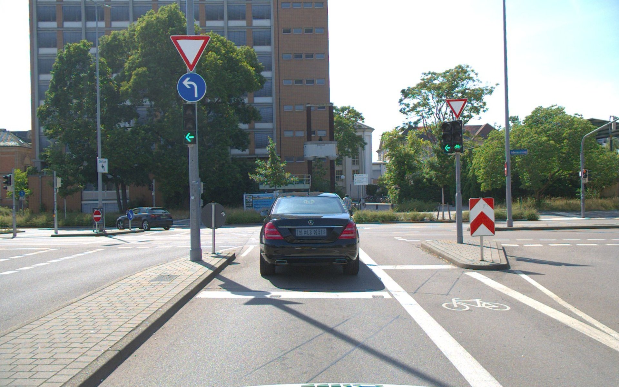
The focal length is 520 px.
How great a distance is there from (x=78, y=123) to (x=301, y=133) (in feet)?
123

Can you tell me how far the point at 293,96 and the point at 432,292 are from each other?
70.6m

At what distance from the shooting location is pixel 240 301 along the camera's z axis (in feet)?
24.1

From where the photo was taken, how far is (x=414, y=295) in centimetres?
783

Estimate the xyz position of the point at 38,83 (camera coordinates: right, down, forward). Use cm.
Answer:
(-3975, -1464, 7503)

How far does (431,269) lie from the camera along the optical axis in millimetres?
10443

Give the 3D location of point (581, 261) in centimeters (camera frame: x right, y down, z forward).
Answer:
(578, 146, 1127)

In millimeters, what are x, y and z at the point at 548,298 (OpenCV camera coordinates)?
(3368, 1488, 7487)

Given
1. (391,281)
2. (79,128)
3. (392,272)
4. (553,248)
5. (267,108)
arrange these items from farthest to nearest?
(267,108) → (79,128) → (553,248) → (392,272) → (391,281)

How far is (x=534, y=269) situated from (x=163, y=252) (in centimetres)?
944

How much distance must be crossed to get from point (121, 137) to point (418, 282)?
41682 mm

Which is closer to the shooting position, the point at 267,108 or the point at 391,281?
the point at 391,281

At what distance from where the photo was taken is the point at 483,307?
22.7ft

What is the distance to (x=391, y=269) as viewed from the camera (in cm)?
1045

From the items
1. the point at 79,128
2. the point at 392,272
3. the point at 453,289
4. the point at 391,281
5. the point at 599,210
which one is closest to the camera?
the point at 453,289

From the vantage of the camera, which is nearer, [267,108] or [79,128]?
[79,128]

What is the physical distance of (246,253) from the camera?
13404 mm

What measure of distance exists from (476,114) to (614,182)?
21.8 metres

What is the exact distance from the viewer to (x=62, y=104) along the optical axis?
46.8 meters

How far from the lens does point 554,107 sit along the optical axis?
44208mm

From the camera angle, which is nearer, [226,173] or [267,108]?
[226,173]

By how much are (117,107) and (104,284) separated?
42641 millimetres

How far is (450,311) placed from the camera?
6794mm
